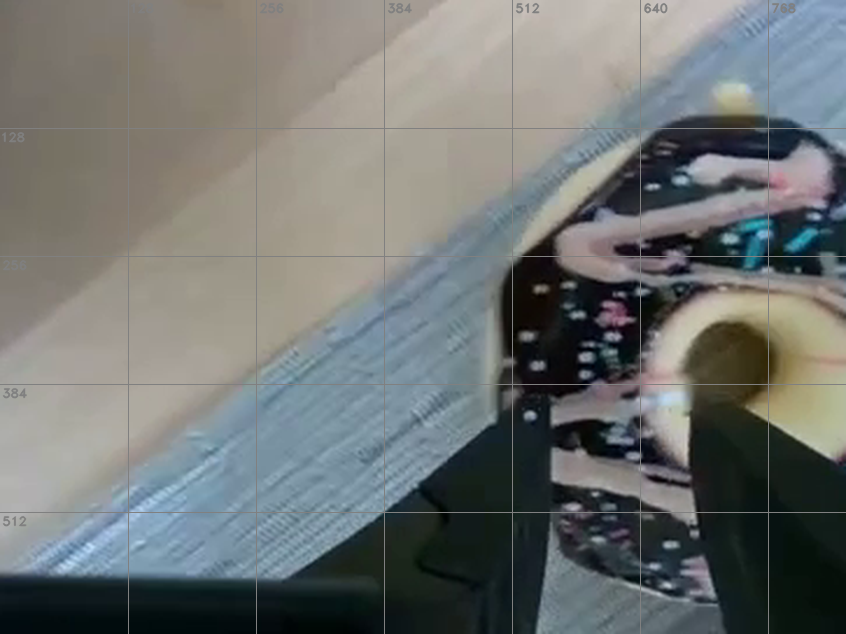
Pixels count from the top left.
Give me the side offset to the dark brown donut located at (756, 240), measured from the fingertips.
2.4 centimetres right
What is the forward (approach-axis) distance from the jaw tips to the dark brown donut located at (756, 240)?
about 1.4 centimetres
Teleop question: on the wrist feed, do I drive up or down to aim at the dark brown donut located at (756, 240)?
up
